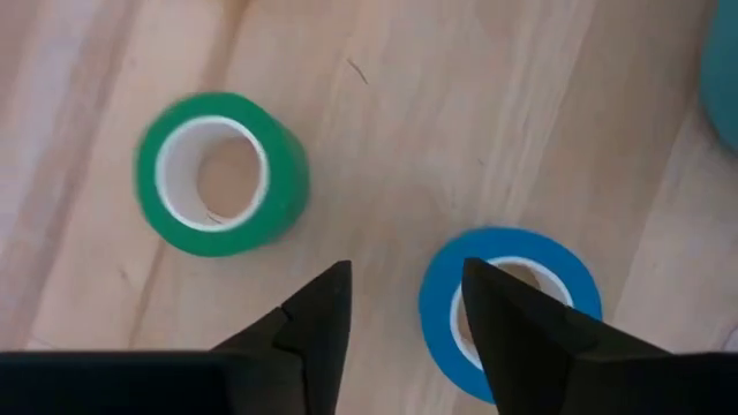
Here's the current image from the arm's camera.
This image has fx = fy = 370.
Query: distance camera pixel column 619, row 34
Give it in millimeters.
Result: 160 millimeters or so.
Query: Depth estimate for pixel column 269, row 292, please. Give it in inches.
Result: The camera is 6.6 inches from pixel column 269, row 292.
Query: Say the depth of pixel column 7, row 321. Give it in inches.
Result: Roughly 6.9 inches.
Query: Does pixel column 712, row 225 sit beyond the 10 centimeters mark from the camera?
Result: Yep
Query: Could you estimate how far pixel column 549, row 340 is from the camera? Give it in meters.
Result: It's roughly 0.063 meters from the lens.
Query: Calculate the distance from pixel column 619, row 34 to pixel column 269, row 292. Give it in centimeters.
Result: Straight line: 19.1 centimeters.
